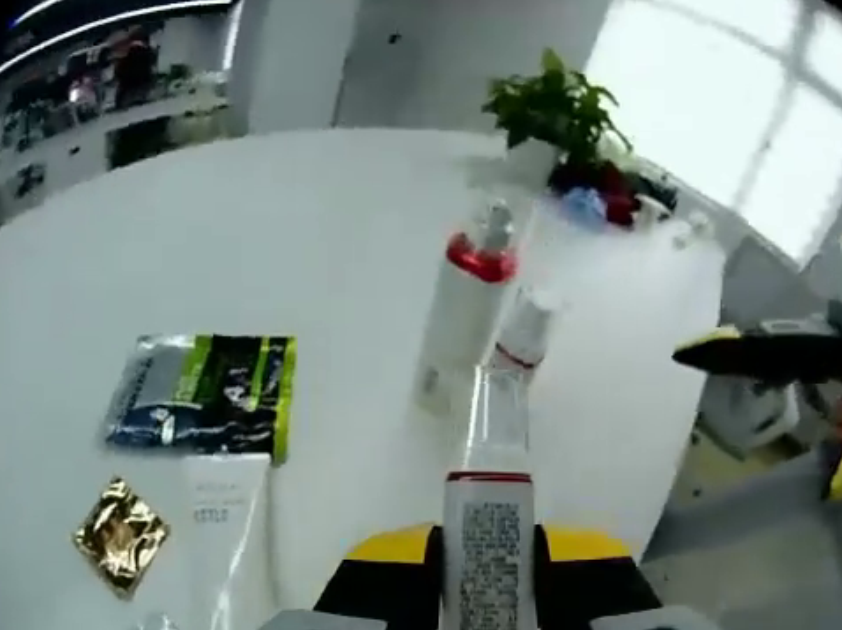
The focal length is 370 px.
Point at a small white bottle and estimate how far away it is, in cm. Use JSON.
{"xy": [480, 266], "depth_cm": 20.2}
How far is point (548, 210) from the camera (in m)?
0.77
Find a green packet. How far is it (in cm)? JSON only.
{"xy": [205, 395], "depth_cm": 22.3}
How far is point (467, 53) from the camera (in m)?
1.95
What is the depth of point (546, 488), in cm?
26.2
